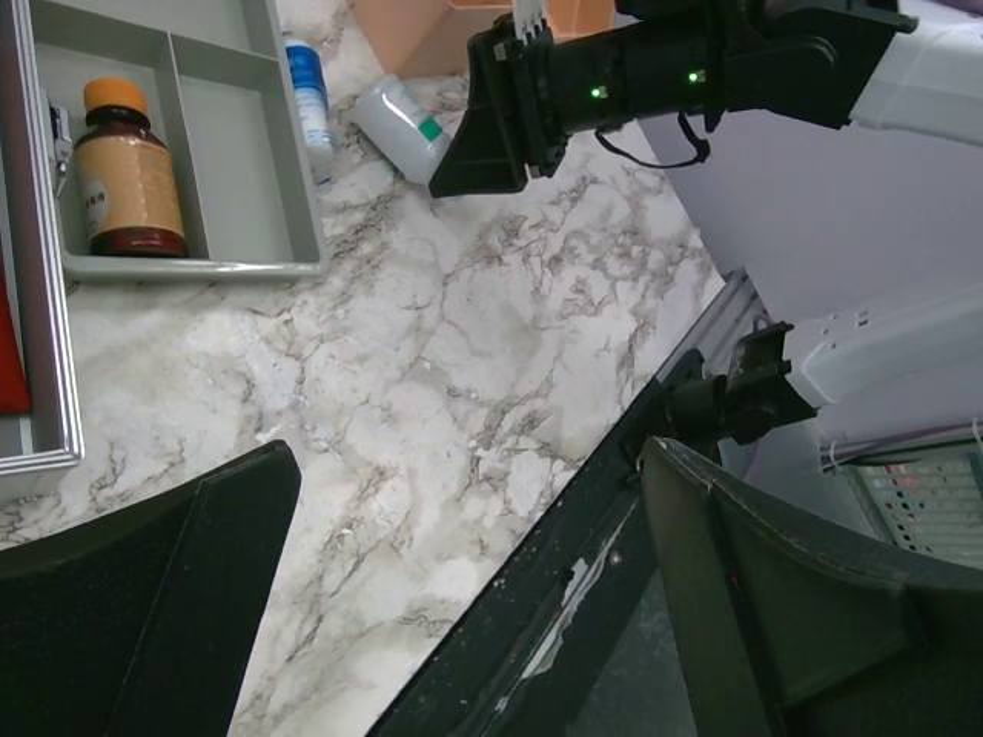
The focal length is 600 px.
side shift to align with the brown bottle at (x=125, y=165) (millimetres) = left 177
sideways alignment to the tray at (x=203, y=60) (millimetres) = left 172
the red pouch L-R distance from jaws (millimetres) = left 206
the white bottle at (x=387, y=114) from gripper fingertips (millimetres) = 376
gap fingertips the orange cap (millimetres) = 303
